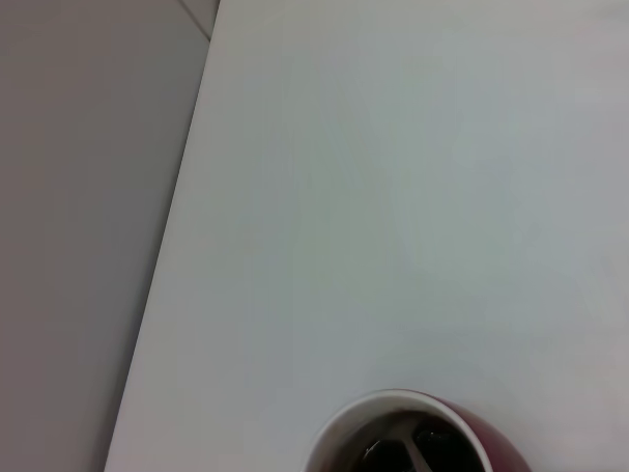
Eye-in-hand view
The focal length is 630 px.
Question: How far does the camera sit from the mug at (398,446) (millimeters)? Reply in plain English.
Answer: I'd estimate 295 mm.

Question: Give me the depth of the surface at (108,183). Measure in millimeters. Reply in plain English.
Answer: I'd say 437 mm.

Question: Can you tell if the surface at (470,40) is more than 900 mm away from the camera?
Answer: No.

